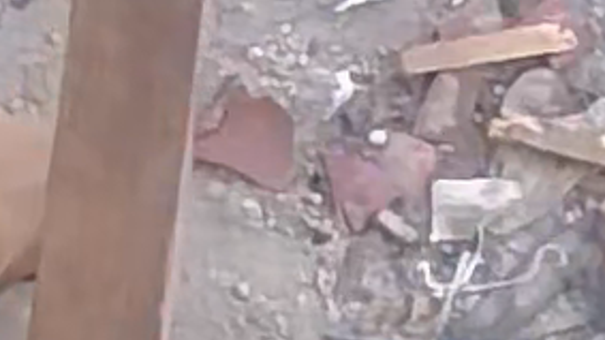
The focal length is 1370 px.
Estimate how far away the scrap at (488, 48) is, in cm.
146.9
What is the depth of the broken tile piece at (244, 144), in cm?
146.2
